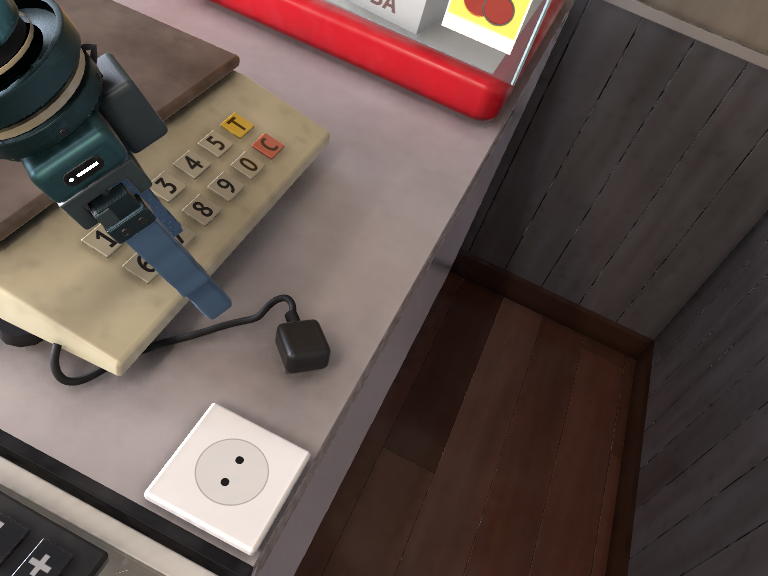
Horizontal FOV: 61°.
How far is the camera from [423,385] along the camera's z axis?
1.77 metres

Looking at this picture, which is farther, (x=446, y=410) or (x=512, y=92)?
(x=446, y=410)

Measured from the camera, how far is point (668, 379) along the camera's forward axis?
173.0cm

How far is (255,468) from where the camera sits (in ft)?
1.50

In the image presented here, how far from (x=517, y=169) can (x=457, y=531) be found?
0.96 m

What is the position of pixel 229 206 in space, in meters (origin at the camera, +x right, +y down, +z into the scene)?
(-0.138, -0.073, 0.579)

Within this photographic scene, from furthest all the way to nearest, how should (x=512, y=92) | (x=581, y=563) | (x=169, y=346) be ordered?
(x=581, y=563), (x=512, y=92), (x=169, y=346)

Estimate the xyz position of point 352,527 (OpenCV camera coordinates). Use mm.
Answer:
(-70, 534, 1450)

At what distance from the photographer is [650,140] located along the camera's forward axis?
161.9 cm

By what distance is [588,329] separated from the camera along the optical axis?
2.05m

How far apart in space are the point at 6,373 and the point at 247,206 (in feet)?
0.77

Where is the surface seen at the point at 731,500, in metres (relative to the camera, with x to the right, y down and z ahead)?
(0.628, 0.384, 1.175)

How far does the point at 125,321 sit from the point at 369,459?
3.880 ft

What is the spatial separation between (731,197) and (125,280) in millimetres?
1576

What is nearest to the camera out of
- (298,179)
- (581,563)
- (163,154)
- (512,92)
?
(163,154)

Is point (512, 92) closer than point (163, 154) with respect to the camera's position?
No

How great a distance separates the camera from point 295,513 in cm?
135.4

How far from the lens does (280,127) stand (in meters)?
0.67

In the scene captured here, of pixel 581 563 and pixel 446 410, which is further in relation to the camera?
pixel 446 410

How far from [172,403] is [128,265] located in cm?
11.0

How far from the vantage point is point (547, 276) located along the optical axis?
6.530 ft

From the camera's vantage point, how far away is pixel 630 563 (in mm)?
1443

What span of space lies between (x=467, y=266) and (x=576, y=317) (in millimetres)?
374
